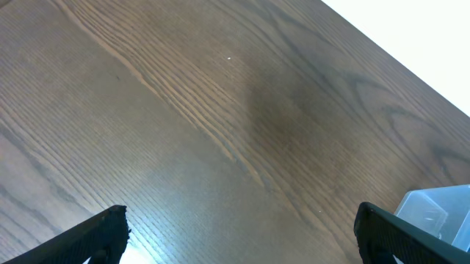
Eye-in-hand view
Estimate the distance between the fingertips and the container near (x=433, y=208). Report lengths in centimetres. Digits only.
44.8
